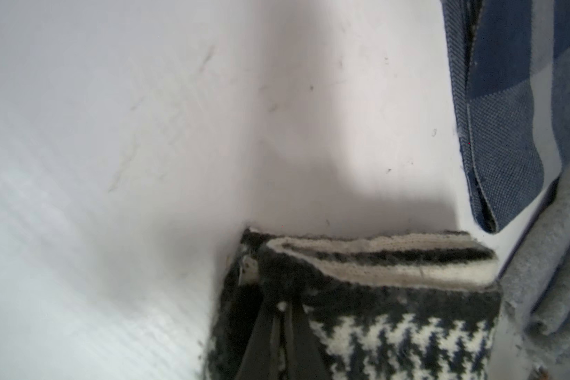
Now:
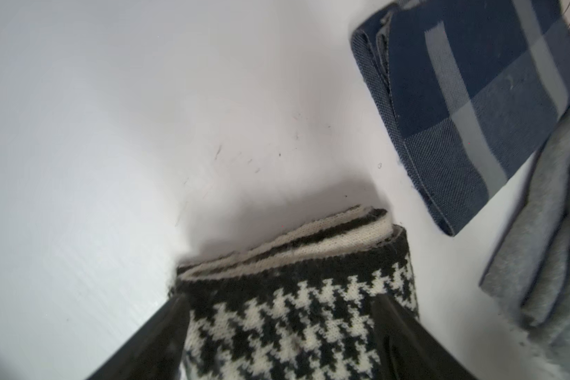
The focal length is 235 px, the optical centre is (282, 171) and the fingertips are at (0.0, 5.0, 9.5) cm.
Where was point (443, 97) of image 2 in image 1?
[530, 48]
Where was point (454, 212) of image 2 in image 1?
[503, 206]
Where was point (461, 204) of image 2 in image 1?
[513, 197]
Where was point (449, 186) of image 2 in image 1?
[504, 172]
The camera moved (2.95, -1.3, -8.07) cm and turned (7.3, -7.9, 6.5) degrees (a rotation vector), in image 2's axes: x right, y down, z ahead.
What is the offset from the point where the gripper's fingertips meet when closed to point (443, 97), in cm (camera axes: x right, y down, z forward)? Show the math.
Same point in image 1: (530, 48)
Lens distortion: small
Without the rotation = (530, 48) rotated by (-7.3, 7.9, -6.5) degrees = (571, 36)
Parallax in x = 571 - 443 = 128 px
Pixels from centre = 571 - 282 = 289 px
Depth = (focal length * move right - pixels from centre * move ahead) / parallax = (235 * 2.95 - 289 * (-8.07)) / 128 = (693.25 - (-2332.23)) / 128 = 3025.48 / 128 = 23.6 cm
Right of the camera: about 16.2 cm
Down from the camera: about -7.0 cm
Offset = (right, down, depth) - fingertips = (16.2, -7.0, 23.6) - (0.0, 5.0, 9.5) = (16.2, -12.0, 14.1) cm
Would the fingertips close on that exact spot? no
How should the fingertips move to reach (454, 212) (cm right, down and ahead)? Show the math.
Same point in image 1: (503, 206)
Lens distortion: small
Without the rotation = (503, 206) rotated by (-7.3, 7.9, -6.5) degrees = (585, 213)
Parallax in x = 585 - 454 = 131 px
Pixels from centre = 585 - 282 = 303 px
Depth = (focal length * move right - pixels from centre * move ahead) / parallax = (235 * 2.95 - 303 * (-8.07)) / 131 = (693.25 - (-2445.21)) / 131 = 3138.46 / 131 = 24.0 cm
Right of the camera: about 17.6 cm
Down from the camera: about 4.0 cm
Offset = (right, down, depth) - fingertips = (17.6, 4.0, 24.0) - (0.0, 5.0, 9.5) = (17.6, -1.0, 14.5) cm
Would the fingertips close on that exact spot? no
